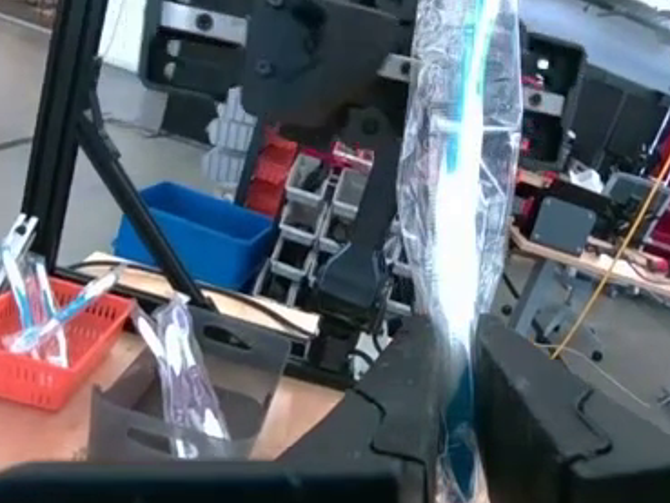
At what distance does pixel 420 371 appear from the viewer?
79mm

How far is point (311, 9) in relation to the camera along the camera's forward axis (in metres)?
0.21

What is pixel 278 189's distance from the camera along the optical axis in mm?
2663

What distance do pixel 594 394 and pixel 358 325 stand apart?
0.66 metres

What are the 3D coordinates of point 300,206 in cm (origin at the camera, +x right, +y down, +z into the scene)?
(-13.1, -18.4, 238.6)

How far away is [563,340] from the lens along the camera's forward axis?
10.974ft

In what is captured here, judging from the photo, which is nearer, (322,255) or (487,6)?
(487,6)

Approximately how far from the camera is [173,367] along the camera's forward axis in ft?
1.92

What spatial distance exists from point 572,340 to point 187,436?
11.286 ft

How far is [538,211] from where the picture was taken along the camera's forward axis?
2232 mm

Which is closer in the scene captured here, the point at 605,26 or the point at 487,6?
the point at 487,6

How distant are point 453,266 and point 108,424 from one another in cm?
45.4

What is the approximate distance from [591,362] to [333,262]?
10.129 feet

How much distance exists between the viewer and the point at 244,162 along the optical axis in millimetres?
2787

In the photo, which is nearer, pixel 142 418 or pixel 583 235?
pixel 142 418

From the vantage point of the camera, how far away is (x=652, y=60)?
15.794 ft

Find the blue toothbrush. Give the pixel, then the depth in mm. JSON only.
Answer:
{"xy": [467, 118], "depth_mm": 105}

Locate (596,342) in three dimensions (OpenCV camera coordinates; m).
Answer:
(1.626, 0.564, 3.494)
